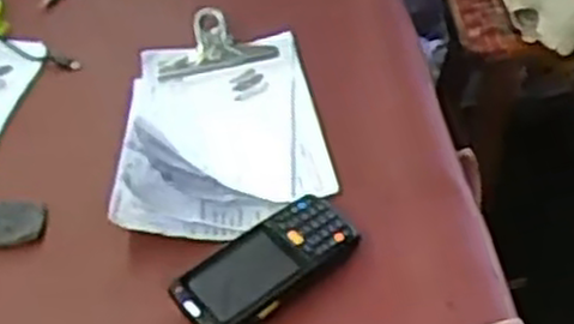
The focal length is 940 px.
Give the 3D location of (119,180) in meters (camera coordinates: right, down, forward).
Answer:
(-0.141, 0.016, 0.789)

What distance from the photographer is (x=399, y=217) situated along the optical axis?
0.755 meters

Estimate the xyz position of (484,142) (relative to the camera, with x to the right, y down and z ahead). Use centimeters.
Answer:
(35.1, -3.5, 165.7)

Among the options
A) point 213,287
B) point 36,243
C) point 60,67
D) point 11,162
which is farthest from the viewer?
point 60,67

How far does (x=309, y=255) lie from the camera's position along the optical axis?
72.0 centimetres

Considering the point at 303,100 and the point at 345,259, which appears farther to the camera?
the point at 303,100

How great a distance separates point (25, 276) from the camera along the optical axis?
0.757m

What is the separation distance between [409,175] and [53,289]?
12.07 inches

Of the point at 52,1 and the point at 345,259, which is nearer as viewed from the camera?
the point at 345,259

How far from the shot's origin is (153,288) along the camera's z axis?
73.6 cm

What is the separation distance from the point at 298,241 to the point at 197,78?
0.253 metres

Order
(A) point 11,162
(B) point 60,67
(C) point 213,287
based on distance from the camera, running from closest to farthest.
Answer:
1. (C) point 213,287
2. (A) point 11,162
3. (B) point 60,67

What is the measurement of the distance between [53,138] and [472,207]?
1.273 ft

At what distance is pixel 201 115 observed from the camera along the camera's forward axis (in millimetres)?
874

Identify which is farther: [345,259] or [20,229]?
[20,229]

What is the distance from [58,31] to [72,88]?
9.4 centimetres

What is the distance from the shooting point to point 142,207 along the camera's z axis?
2.543 ft

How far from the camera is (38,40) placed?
3.274 ft

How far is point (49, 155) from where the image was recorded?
858 mm

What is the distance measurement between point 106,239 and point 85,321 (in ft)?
0.241

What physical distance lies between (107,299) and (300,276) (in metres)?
0.153

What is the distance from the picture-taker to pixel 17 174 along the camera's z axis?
0.847m

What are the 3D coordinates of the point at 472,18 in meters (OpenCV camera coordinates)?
(0.246, -0.189, 1.232)
